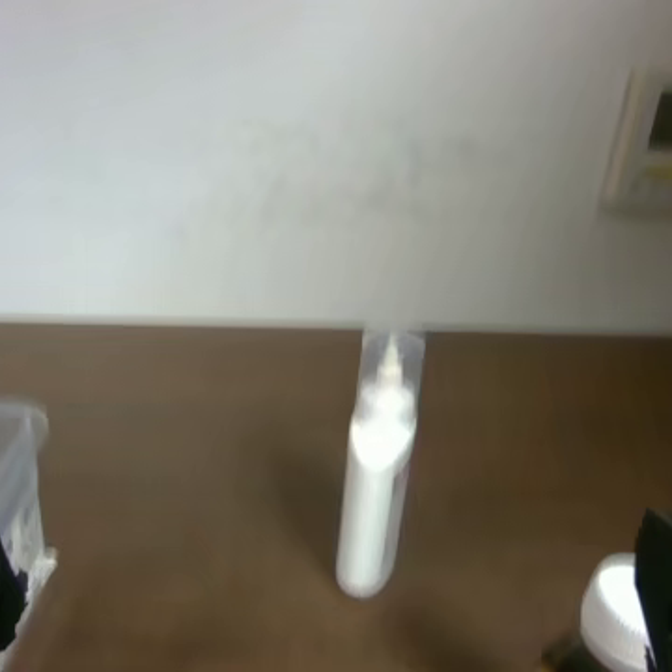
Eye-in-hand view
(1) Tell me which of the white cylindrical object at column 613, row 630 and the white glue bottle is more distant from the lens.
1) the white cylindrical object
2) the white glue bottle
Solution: 2)
